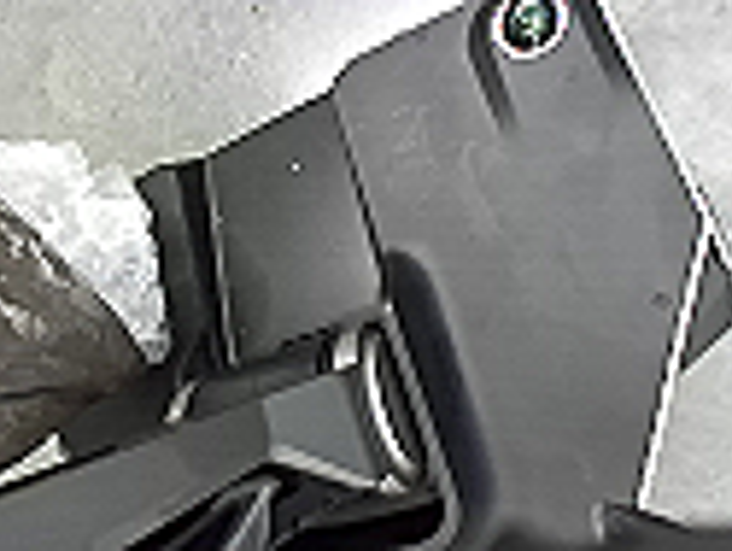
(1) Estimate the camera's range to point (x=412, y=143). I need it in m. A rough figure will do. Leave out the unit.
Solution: 0.45
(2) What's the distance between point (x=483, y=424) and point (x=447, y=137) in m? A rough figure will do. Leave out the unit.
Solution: 0.23
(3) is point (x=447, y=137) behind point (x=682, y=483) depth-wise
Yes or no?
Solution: No
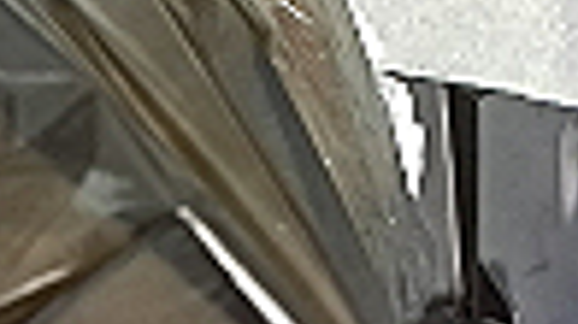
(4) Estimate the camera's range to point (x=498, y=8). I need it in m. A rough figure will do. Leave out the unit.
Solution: 0.96
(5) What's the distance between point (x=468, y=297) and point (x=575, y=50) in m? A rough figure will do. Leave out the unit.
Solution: 0.67
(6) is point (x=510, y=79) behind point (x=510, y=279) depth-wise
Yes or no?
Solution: Yes
